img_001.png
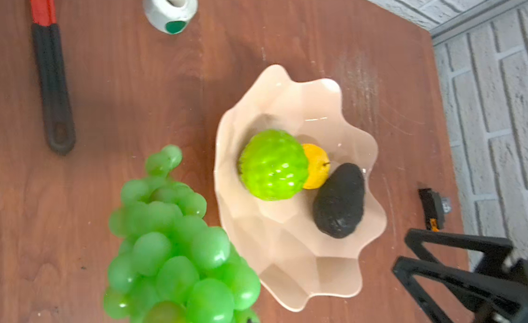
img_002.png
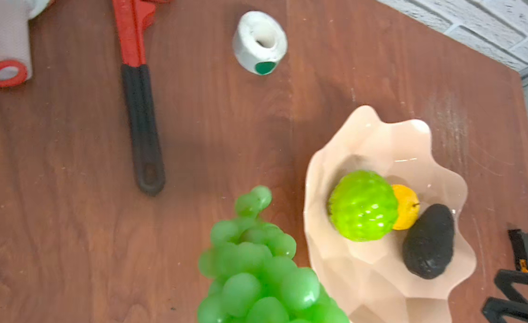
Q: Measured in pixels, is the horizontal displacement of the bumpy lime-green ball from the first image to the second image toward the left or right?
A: Right.
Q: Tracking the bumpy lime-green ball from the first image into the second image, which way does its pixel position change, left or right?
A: Right.
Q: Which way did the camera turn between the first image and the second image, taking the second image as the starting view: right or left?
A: Right.
